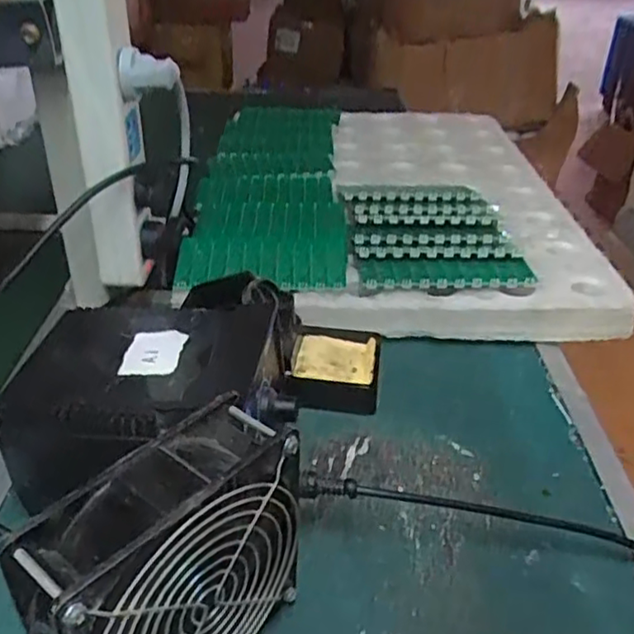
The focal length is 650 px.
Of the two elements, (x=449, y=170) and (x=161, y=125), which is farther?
(x=449, y=170)

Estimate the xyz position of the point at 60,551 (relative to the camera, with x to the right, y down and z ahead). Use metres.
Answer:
(-0.094, 0.086, 0.228)

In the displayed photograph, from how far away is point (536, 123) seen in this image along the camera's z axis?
2.182 meters

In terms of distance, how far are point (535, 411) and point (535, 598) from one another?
0.540ft

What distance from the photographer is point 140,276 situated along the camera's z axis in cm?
52.1

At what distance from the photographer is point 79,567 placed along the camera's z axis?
22.4 centimetres

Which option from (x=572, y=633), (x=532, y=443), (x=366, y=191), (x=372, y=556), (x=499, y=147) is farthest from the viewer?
(x=499, y=147)

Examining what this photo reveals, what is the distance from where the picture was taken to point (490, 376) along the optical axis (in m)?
0.509

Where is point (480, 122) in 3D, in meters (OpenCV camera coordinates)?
(0.219, -0.260, 0.913)

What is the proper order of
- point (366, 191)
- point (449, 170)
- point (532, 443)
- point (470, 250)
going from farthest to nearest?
point (449, 170) > point (366, 191) > point (470, 250) > point (532, 443)

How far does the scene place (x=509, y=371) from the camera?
0.512 metres

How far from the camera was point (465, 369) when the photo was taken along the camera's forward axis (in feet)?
1.699

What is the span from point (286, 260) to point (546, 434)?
0.791ft

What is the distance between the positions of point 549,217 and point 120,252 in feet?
1.387

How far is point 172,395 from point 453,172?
1.760 feet

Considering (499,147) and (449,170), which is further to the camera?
(499,147)

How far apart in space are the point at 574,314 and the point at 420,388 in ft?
0.445

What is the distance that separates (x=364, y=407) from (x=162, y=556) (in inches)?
9.93

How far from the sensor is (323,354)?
48.4 centimetres

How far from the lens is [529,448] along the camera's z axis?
439 millimetres

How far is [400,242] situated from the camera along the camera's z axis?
1.853 feet

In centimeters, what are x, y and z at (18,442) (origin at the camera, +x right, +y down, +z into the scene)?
(-16.0, 6.7, 33.6)

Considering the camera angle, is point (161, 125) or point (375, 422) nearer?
point (375, 422)
